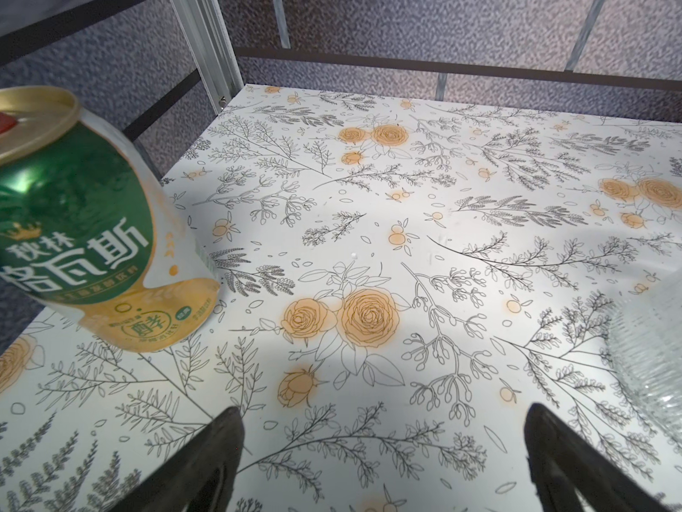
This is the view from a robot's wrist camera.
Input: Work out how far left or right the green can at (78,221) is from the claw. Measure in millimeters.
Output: left 108
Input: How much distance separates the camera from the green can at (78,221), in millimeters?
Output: 102
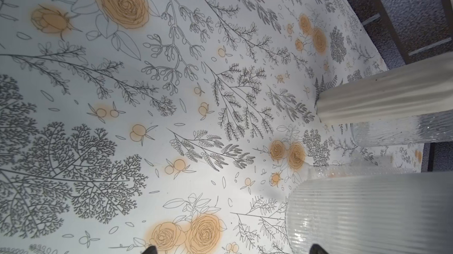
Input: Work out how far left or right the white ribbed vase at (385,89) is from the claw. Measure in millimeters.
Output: right 190
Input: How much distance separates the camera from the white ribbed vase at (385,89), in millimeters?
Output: 217
